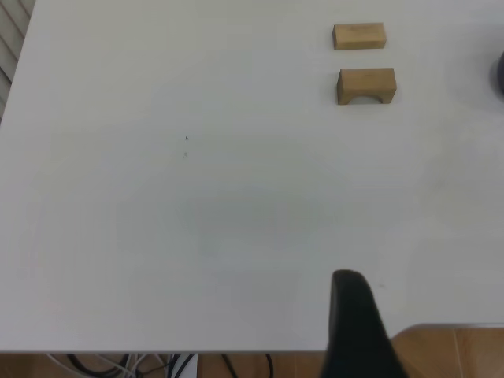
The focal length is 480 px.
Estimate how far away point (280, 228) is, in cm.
49.4
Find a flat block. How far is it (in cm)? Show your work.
Pixel: (360, 37)
Endpoints: (333, 37), (386, 35)
Size in the image = sqrt((386 - 333)^2 + (37 - 35)^2) = 53 px
Physical size ≈ 6.3 cm
Distance from the camera = focal length * physical size / size in the image = 480 * 6.3 / 53 = 57.1 cm
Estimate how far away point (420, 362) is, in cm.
110.1
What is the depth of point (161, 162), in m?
0.530
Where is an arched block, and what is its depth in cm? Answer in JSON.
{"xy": [366, 86], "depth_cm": 54.0}
